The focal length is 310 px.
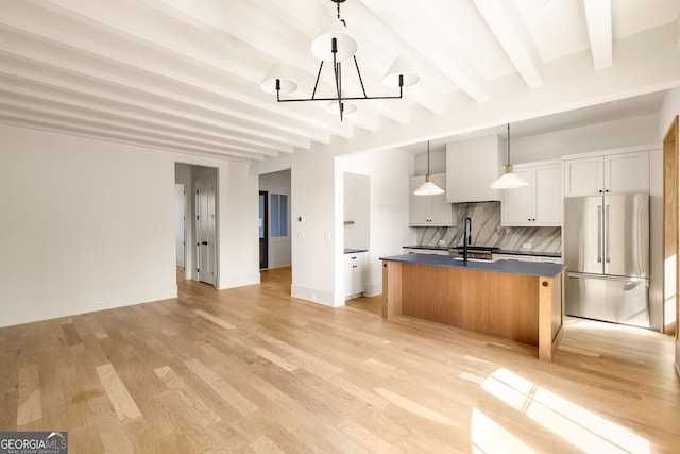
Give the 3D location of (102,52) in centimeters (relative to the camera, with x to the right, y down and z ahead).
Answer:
(-185, -136, 241)

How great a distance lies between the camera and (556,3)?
2.15 meters

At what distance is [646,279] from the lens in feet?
12.9

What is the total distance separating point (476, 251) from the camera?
5.50 metres

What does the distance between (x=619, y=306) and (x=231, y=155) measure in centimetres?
666

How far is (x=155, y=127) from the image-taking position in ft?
13.9

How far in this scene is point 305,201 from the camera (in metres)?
5.53

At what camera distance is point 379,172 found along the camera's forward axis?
6047 millimetres

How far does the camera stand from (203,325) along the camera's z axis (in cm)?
409

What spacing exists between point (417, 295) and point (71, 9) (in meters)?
4.39

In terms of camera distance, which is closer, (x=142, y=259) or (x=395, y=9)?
(x=395, y=9)

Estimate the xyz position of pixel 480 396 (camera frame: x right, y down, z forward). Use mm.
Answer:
(1100, 1320, 2410)

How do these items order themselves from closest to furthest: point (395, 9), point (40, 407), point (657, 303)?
point (395, 9), point (40, 407), point (657, 303)

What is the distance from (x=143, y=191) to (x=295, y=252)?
2.82 m

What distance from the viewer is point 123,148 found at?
511 centimetres

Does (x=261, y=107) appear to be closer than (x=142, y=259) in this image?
Yes

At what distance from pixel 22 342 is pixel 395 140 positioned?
5052 millimetres

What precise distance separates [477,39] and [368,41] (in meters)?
0.94

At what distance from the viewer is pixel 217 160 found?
20.8ft

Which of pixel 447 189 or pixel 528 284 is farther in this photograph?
pixel 447 189

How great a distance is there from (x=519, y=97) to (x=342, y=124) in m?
2.20

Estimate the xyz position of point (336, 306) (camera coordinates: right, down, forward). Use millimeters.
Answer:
(-60, 1296, 5016)

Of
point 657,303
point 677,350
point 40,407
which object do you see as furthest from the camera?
point 657,303
